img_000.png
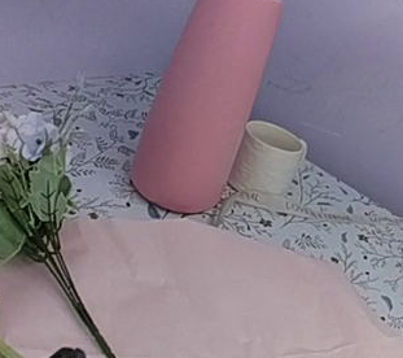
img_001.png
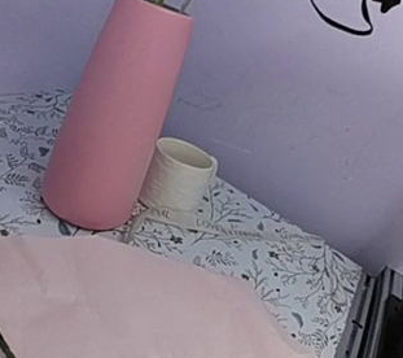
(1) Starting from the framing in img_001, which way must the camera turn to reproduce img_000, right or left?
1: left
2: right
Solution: 1: left
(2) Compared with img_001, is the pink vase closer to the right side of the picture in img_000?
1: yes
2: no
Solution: 1: yes
